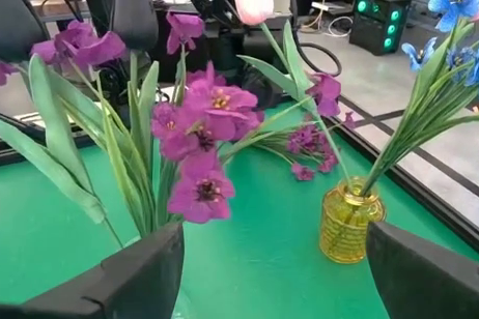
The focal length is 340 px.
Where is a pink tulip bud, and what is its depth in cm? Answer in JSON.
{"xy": [252, 12], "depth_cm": 28.3}
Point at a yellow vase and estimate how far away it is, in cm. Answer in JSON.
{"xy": [350, 210], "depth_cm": 36.8}
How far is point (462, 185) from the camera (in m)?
1.75
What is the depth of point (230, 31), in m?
0.46
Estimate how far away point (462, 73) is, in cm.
26.0
